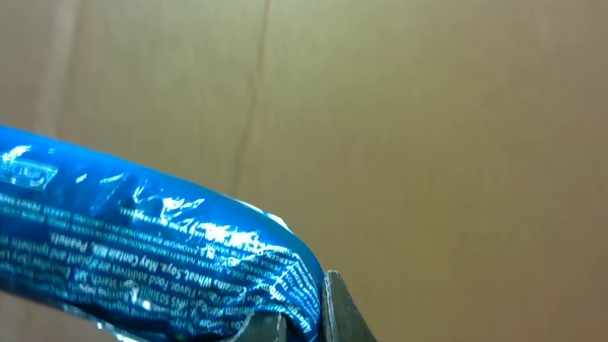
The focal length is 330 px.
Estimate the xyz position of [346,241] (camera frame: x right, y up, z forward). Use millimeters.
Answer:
(39, -63, 299)

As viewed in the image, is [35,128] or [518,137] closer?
[35,128]

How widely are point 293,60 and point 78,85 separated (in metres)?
0.167

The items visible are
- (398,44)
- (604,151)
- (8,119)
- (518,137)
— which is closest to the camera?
(8,119)

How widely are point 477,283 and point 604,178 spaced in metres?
0.207

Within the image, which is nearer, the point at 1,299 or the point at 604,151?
the point at 1,299

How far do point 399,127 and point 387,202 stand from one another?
0.072m

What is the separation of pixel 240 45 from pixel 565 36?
36.2cm

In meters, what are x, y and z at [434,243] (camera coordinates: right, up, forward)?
(0.129, -0.071, 0.323)

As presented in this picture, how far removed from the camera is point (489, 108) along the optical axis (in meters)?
0.339

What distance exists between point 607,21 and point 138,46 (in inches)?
19.80

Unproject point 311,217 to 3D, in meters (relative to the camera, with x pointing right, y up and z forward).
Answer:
(0.006, -0.041, 0.289)

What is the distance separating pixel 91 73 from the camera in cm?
24.2

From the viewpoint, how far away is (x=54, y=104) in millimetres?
236

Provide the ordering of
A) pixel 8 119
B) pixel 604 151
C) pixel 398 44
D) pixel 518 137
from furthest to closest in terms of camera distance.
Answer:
pixel 604 151
pixel 518 137
pixel 398 44
pixel 8 119

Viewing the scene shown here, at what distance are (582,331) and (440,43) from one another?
0.369m

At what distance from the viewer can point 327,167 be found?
11.54 inches

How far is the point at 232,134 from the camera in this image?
0.271 metres

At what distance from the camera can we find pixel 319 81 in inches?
11.46

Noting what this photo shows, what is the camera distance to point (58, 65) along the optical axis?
0.774ft

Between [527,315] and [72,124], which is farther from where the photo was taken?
[527,315]

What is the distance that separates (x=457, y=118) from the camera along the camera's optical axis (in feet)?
1.078

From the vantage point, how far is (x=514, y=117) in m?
0.346
